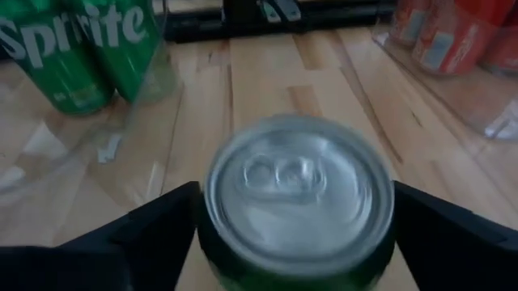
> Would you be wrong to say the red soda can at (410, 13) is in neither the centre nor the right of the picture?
yes
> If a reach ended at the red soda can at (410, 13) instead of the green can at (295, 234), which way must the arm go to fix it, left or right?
left
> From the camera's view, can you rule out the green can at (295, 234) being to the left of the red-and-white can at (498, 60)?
no
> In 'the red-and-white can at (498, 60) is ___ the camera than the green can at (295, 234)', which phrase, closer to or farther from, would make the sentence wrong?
closer to
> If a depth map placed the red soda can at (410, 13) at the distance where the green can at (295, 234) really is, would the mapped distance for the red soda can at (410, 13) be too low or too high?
too low
